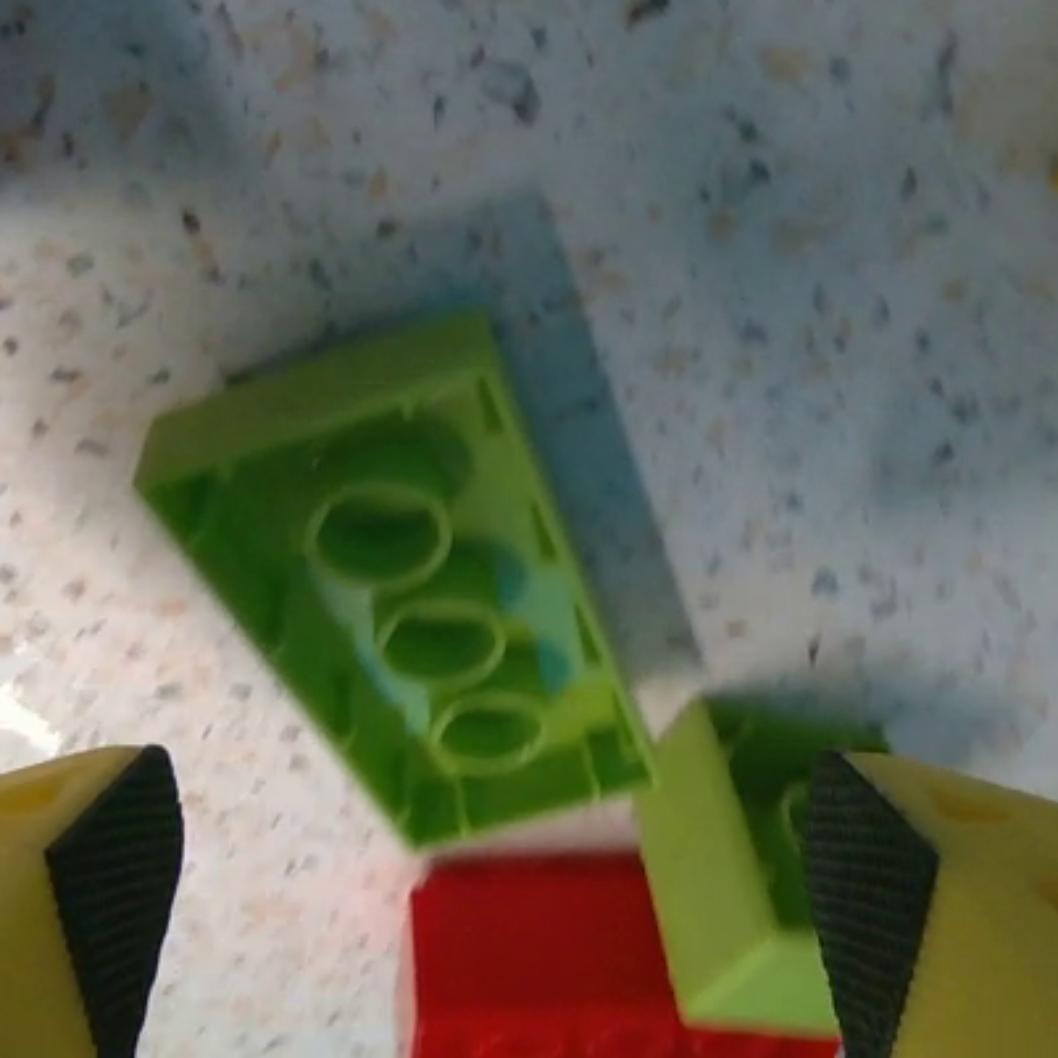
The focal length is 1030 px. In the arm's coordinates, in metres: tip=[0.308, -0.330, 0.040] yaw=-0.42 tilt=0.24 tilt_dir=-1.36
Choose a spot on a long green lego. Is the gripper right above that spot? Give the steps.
Long green lego: pixel (411, 611)
Where the gripper would land: (470, 672)
Error right in the picture: about -0.005 m
Error up in the picture: about 0.010 m
Picture right, in the arm's axes = (cos(yaw), sin(yaw)) = (cos(-0.42), sin(-0.42)) = (0.913, -0.408)
Picture up, in the arm's axes = (-sin(yaw), cos(yaw)) = (0.408, 0.913)
Move = error right * picture right + error up * picture up = -0.005 * (0.913, -0.408) + 0.010 * (0.408, 0.913) = (0.000, 0.011) m
New position = tip + move = (0.308, -0.330) + (0.000, 0.011) = (0.308, -0.319) m
Distance to move = sqrt(0.000^2 + 0.011^2) = 0.011 m
Lined up (within 0.02 m)? 0.011 < 0.02, so yes
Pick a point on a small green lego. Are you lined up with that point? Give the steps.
Small green lego: pixel (754, 848)
Where the gripper would land: (470, 672)
Error right in the picture: about 0.031 m
Error up in the picture: about -0.026 m
Picture right, in the arm's axes = (cos(yaw), sin(yaw)) = (cos(-0.42), sin(-0.42)) = (0.913, -0.408)
Picture up, in the arm's axes = (-sin(yaw), cos(yaw)) = (0.408, 0.913)
Move = error right * picture right + error up * picture up = 0.031 * (0.913, -0.408) + (-0.026) * (0.408, 0.913) = (0.018, -0.036) m
New position = tip + move = (0.308, -0.330) + (0.018, -0.036) = (0.326, -0.366) m
Distance to move = sqrt(0.018^2 + (-0.036)^2) = 0.040 m
Lined up (within 0.02 m)? 0.040 >= 0.02, so no
